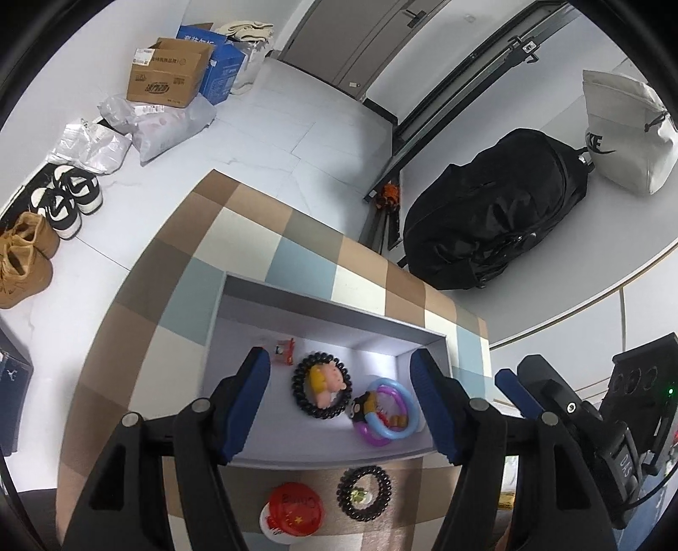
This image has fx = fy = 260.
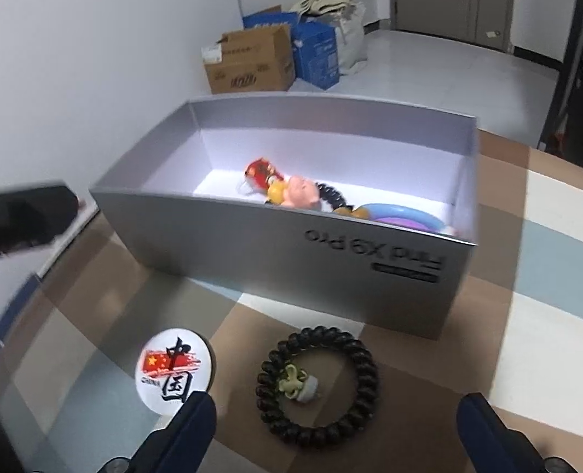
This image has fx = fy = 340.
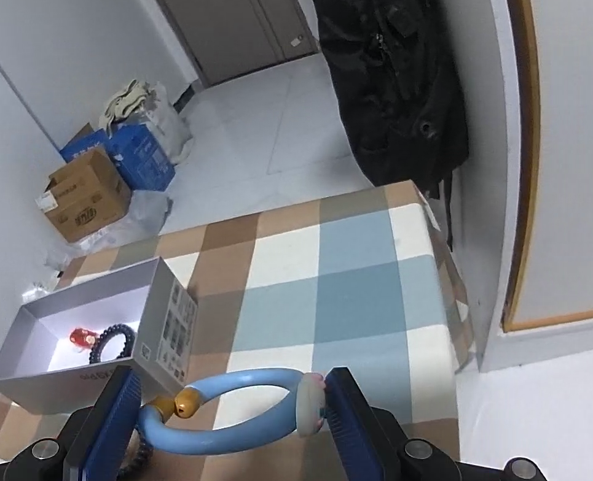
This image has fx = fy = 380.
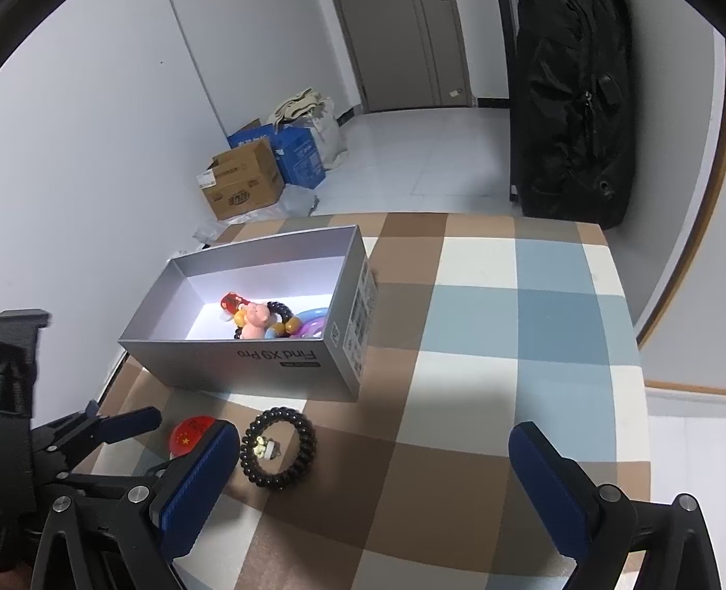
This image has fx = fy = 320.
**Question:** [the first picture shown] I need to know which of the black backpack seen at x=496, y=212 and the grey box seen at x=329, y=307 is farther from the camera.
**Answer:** the black backpack

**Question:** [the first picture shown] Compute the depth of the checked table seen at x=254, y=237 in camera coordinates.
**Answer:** about 22.3 centimeters

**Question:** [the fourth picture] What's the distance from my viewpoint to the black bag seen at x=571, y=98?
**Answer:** about 27.0 centimeters

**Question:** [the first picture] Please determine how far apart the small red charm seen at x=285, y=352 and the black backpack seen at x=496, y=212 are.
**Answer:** about 42.5 centimeters

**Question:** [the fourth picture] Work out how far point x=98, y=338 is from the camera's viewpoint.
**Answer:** about 76.7 centimeters

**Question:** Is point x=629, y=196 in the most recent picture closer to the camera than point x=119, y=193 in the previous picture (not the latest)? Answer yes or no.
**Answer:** yes

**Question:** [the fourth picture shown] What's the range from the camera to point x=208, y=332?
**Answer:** about 26.6 centimeters

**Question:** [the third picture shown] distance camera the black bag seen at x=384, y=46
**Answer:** about 37.5 centimeters

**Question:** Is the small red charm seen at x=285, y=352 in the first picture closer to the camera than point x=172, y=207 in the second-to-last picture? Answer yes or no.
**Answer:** yes

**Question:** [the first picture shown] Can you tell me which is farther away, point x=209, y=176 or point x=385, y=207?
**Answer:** point x=385, y=207

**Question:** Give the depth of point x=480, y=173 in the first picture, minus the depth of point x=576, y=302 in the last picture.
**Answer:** 24.7 centimeters

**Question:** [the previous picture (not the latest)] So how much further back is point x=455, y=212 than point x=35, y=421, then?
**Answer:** about 42.6 centimeters

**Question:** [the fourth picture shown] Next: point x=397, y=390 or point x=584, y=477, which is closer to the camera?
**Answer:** point x=584, y=477

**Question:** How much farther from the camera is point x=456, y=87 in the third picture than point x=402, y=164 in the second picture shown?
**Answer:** 22.9 centimeters

